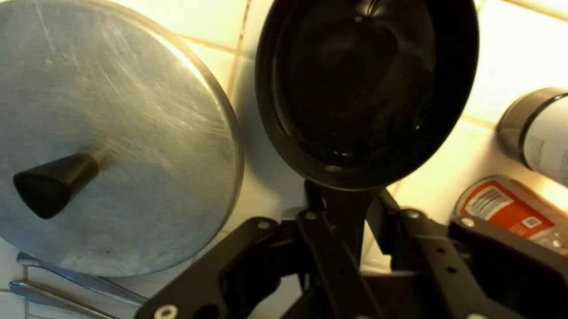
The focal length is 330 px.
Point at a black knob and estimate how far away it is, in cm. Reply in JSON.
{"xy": [53, 184], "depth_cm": 13.3}
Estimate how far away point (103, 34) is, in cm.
14.2
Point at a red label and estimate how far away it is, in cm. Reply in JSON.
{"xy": [510, 212], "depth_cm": 16.8}
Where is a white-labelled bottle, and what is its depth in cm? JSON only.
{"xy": [548, 135], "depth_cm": 15.4}
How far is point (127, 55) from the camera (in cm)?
14.5
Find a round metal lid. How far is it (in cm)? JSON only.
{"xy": [147, 145], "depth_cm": 16.1}
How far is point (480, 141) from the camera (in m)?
0.189
